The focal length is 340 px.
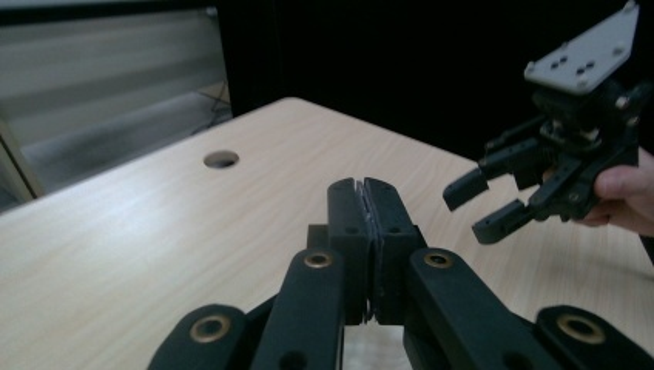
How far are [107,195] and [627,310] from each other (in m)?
0.565

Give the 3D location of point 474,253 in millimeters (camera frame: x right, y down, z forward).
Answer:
(160, 74, 363)

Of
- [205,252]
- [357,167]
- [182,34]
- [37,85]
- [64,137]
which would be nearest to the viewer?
[205,252]

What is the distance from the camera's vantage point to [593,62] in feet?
0.750

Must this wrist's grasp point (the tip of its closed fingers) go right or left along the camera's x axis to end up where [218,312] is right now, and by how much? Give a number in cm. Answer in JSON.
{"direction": "left", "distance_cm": 2.9}

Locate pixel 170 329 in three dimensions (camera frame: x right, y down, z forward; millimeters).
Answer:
(-128, 117, 271)

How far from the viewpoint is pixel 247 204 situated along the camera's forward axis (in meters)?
0.402

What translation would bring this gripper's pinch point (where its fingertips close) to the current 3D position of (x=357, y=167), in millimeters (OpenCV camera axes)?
(33, -34, 372)

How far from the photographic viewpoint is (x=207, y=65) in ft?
5.384

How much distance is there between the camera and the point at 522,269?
0.350 metres

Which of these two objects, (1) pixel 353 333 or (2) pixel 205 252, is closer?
(1) pixel 353 333

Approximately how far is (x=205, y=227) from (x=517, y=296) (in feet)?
1.070

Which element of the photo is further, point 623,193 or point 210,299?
point 210,299

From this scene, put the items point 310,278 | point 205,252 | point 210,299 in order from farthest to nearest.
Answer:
point 205,252 → point 210,299 → point 310,278

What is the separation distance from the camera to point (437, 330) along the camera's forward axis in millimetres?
58

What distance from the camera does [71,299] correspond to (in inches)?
11.26

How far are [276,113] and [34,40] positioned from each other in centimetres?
102.7

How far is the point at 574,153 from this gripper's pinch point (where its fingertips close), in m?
0.231

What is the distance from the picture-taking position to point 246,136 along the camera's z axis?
1.750ft

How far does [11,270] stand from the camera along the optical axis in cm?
30.5

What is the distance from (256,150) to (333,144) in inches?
4.79

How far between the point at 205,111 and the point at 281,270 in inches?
72.75

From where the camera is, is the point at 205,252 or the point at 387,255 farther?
the point at 205,252

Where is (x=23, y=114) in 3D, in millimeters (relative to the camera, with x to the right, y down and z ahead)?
(-1032, -240, 1130)

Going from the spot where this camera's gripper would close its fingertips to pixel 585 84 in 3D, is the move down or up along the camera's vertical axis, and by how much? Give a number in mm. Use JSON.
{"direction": "up", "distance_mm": 75}

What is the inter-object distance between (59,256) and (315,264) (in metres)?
0.362

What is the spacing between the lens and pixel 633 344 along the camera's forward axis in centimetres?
5.2
